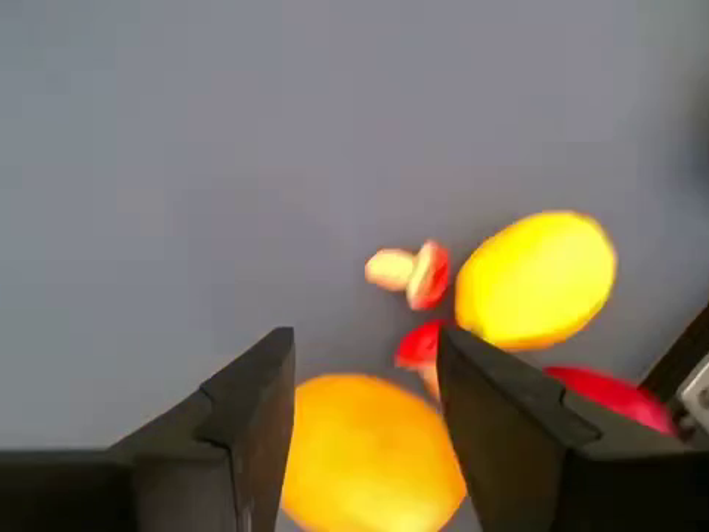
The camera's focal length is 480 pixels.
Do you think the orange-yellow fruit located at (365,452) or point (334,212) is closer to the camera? orange-yellow fruit located at (365,452)
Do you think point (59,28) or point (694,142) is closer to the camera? point (59,28)
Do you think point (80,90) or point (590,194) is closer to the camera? point (80,90)
